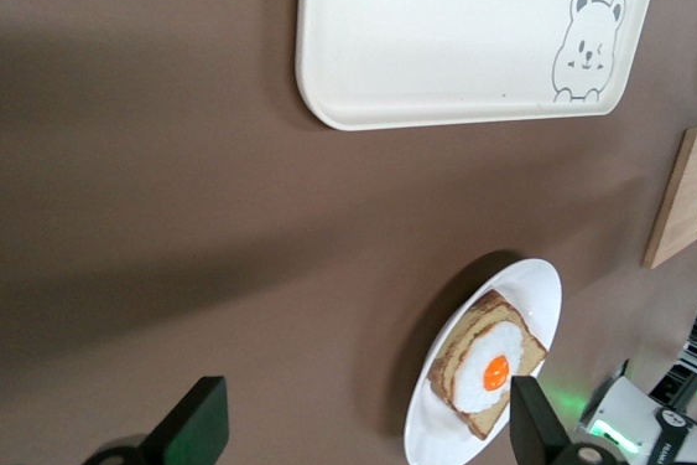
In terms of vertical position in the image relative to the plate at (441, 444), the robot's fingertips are further up.
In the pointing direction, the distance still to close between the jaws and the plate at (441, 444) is 273 mm.
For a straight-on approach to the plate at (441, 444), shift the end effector 49 mm to the right and 190 mm down.
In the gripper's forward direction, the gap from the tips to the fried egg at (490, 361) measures 262 mm.
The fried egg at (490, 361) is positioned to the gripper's right.
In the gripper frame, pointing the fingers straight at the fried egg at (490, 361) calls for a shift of 92 mm to the right and 103 mm down.
